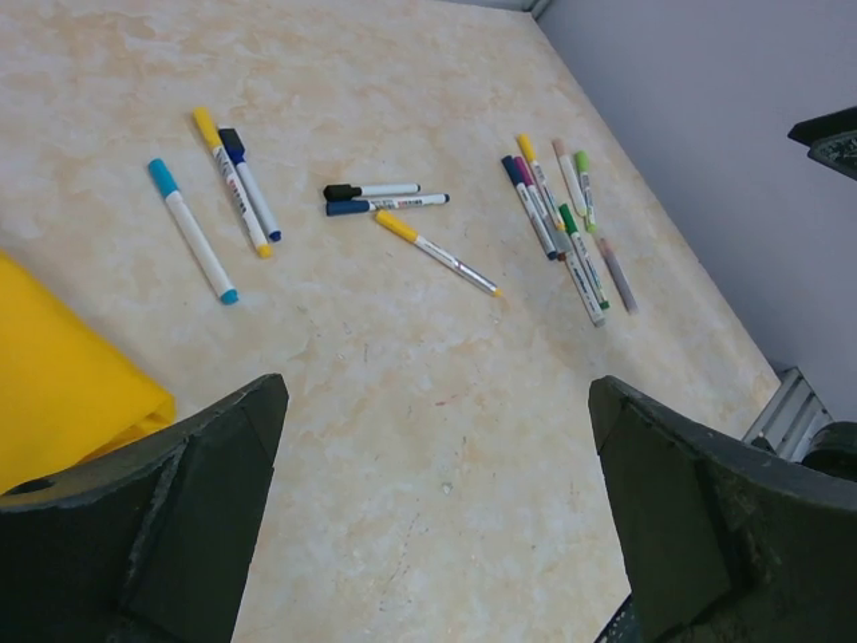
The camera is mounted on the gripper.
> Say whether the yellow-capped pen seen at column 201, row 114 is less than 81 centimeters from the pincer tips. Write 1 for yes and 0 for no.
1
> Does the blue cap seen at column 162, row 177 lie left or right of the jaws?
Left
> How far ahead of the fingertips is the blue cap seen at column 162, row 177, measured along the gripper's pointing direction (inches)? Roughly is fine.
10 inches
